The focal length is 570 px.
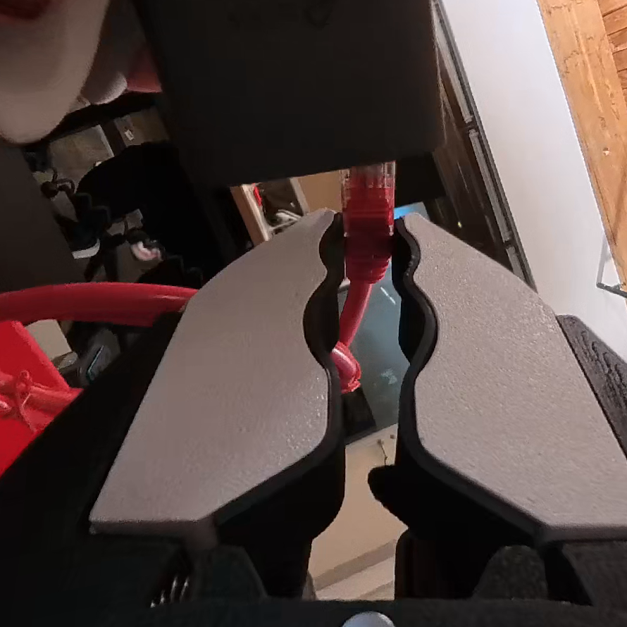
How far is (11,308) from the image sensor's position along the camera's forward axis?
0.146 meters

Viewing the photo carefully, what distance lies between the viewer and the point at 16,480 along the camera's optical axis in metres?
0.076

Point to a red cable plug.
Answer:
[367,208]

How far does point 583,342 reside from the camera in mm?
86

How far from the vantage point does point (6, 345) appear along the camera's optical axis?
35.8 centimetres

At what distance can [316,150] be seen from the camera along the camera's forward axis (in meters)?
0.106

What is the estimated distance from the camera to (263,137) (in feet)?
0.348

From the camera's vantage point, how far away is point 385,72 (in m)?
0.098

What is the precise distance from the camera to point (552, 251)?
4.043 metres

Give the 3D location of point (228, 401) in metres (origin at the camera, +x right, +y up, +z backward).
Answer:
(-0.011, -0.011, -0.083)
